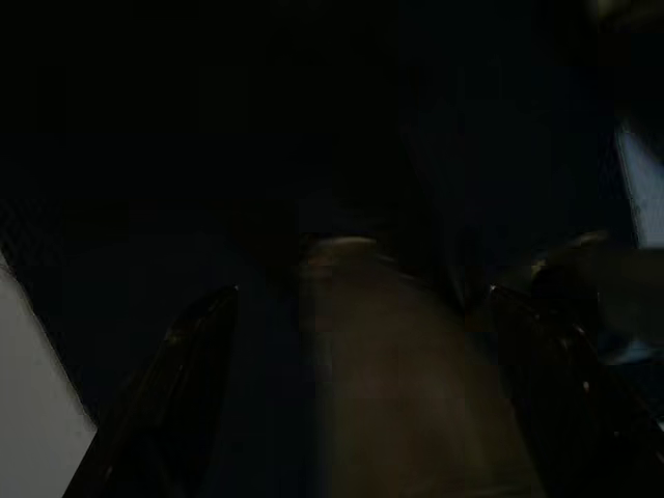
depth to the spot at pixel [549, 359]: 8.1 centimetres
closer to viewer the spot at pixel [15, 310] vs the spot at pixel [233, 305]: the spot at pixel [233, 305]
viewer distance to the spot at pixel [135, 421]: 6.5 centimetres
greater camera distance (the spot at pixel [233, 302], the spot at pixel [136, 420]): the spot at pixel [233, 302]
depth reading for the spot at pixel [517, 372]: 9.7 centimetres
